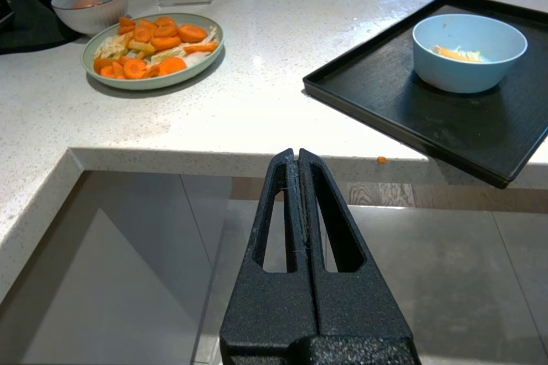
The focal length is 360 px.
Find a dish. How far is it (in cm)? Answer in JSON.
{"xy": [194, 55], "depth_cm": 49.3}
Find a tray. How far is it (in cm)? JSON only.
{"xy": [480, 130], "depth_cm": 37.7}
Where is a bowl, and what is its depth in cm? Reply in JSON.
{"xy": [455, 30], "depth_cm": 44.9}
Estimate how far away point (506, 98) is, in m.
0.411
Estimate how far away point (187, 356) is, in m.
0.846
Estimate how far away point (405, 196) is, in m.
1.325
